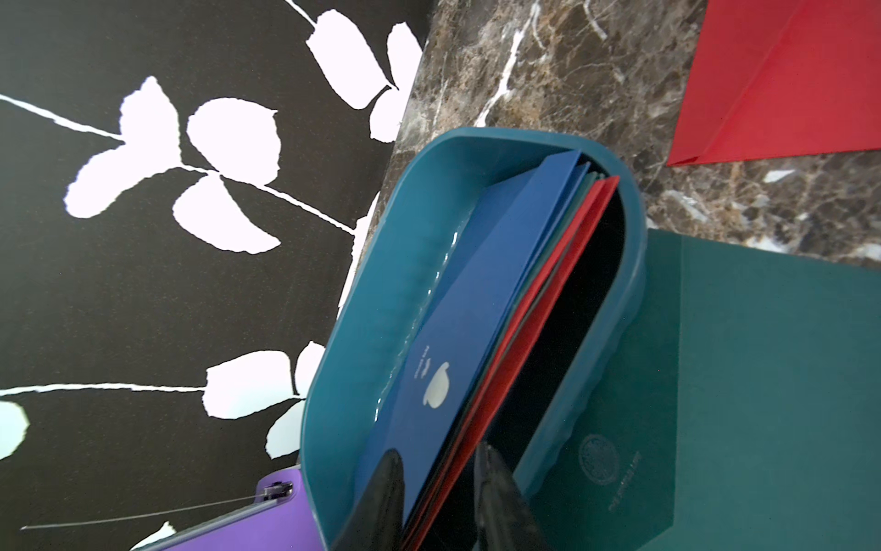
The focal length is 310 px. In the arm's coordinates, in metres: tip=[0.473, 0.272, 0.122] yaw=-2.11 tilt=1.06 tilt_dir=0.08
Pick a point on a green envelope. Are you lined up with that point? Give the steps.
Green envelope: at (723, 448)
Spot straight below the gripper: (578, 433)
Gap right in the picture ≈ 0.057 m
Gap up in the picture ≈ -0.002 m
Picture right, in the arm's axes = (cos(yaw), sin(yaw)) = (cos(-2.11), sin(-2.11)) = (-0.513, -0.858)
Picture up, in the arm's axes = (-sin(yaw), cos(yaw)) = (0.858, -0.513)
Move = gap right · picture right + gap up · picture up = 0.057 · (-0.513, -0.858) + (-0.002) · (0.858, -0.513) = (-0.031, -0.048) m
Target = tip + move = (0.473, 0.272) + (-0.031, -0.048) = (0.442, 0.224) m
Distance to move = √((-0.031)² + (-0.048)²) = 0.057 m
Lined up (within 0.02 m)? 0.057 ≥ 0.02, so no
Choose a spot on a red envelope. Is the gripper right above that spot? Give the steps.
Red envelope: at (784, 81)
Spot straight below the gripper: (578, 433)
Gap right in the picture ≈ 0.109 m
Gap up in the picture ≈ 0.143 m
Picture right, in the arm's axes = (cos(yaw), sin(yaw)) = (cos(-2.11), sin(-2.11)) = (-0.513, -0.858)
Picture up, in the arm's axes = (-sin(yaw), cos(yaw)) = (0.858, -0.513)
Move = gap right · picture right + gap up · picture up = 0.109 · (-0.513, -0.858) + 0.143 · (0.858, -0.513) = (0.067, -0.167) m
Target = tip + move = (0.473, 0.272) + (0.067, -0.167) = (0.540, 0.105) m
Distance to move = √(0.067² + (-0.167)²) = 0.180 m
Lined up (within 0.02 m)? 0.180 ≥ 0.02, so no
